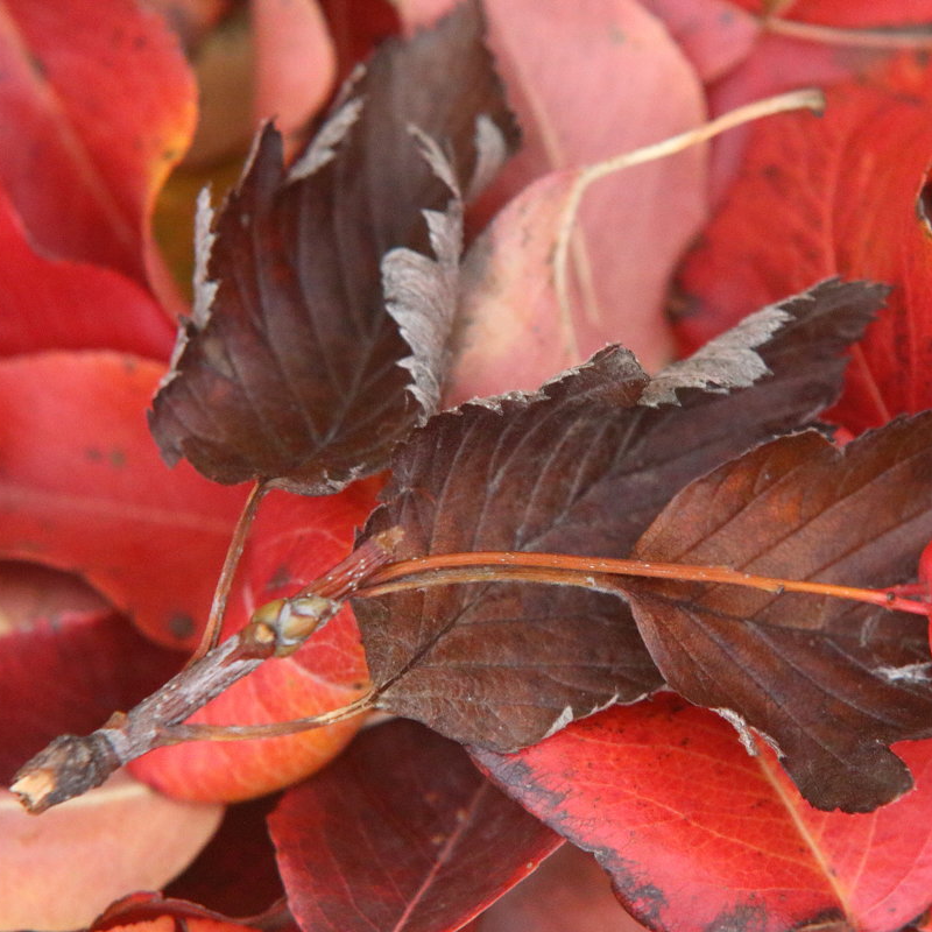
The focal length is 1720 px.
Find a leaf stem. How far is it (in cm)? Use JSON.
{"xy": [599, 567], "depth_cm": 13.0}
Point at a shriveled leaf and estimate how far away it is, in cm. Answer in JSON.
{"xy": [877, 544], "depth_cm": 13.7}
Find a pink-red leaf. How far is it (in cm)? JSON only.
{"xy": [863, 237], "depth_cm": 15.3}
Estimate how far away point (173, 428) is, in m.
0.142
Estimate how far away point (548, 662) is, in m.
0.137
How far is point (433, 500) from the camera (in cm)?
13.4
